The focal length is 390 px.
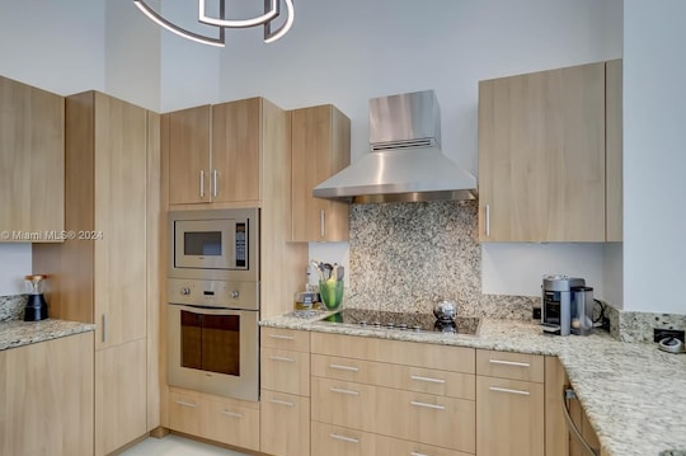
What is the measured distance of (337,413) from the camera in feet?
7.13

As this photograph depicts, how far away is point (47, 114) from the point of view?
2.34 metres

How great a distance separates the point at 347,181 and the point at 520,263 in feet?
3.92

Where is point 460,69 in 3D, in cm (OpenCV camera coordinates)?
(78, -105, 260)

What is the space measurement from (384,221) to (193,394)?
174cm

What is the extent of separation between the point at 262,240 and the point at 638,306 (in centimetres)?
203

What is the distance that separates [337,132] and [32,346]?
211 centimetres

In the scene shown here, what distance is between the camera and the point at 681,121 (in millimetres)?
1804

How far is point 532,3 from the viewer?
2.43 m

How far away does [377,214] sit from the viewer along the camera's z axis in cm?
277

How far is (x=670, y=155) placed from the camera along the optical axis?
1.82 m

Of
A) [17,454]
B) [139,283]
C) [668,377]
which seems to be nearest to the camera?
[668,377]

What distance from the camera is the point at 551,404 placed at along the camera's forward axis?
174 cm

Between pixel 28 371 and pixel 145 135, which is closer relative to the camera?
pixel 28 371

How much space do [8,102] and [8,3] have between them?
0.90m

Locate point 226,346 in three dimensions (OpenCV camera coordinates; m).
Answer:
(-0.74, 0.76, 2.49)

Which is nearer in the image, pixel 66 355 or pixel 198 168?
pixel 66 355

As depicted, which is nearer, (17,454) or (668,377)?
(668,377)

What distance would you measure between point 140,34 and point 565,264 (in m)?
3.38

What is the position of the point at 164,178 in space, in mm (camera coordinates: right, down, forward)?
(-1250, -346, 2752)

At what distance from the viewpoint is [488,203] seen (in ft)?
7.10

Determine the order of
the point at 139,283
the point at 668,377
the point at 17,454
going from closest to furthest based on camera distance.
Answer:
1. the point at 668,377
2. the point at 17,454
3. the point at 139,283

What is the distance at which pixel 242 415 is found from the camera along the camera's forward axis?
2435 mm
